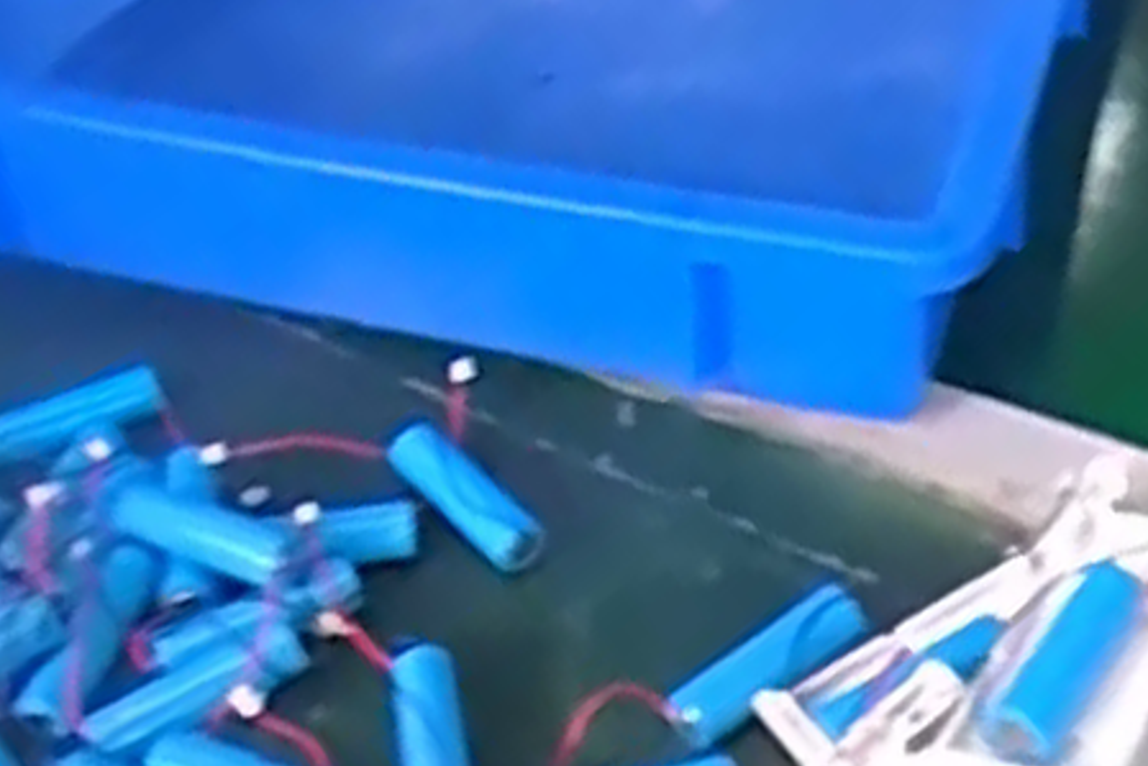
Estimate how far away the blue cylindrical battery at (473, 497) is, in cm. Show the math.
Opposite edges: (396, 434), (533, 561)
True size ≈ 4.8 cm
Apparent size = √((533 - 396)² + (561 - 434)²) = 187 px
Focal length ≈ 1840 px
Depth = focal length × true size / apparent size = 1840 × 4.8 / 187 = 47.2 cm
